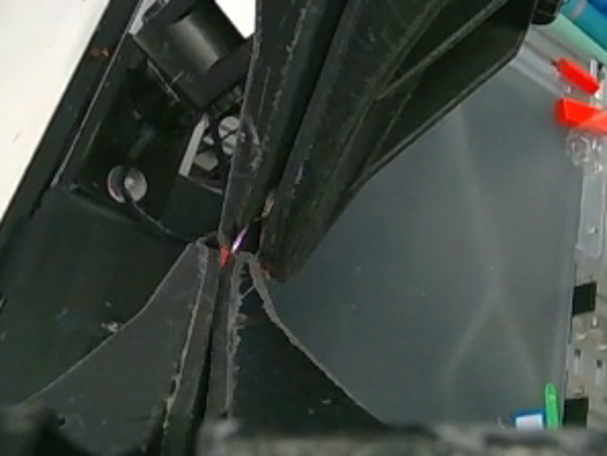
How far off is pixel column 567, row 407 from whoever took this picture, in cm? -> The camera is 77.3 centimetres from pixel column 567, row 407.
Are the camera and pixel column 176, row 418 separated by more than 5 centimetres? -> yes
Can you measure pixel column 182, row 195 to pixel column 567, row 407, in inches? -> About 16.5 inches apart.
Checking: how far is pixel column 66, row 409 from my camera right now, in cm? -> Around 7.7 centimetres.
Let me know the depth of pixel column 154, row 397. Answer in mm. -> About 82 millimetres.
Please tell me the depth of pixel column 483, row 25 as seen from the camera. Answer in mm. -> Roughly 171 millimetres.
